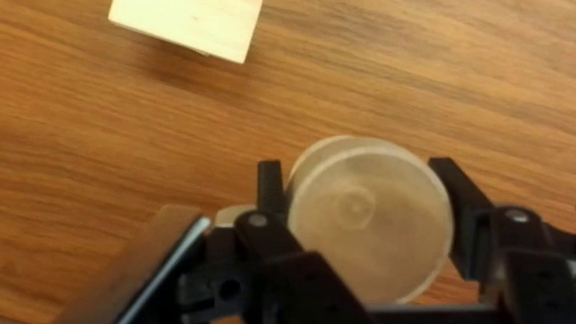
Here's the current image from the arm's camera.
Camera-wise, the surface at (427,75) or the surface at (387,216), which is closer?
the surface at (387,216)
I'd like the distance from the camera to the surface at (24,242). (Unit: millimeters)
285 mm
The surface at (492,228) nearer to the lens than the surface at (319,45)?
yep
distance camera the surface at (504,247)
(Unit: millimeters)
109 mm
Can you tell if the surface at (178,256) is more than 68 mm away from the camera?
yep
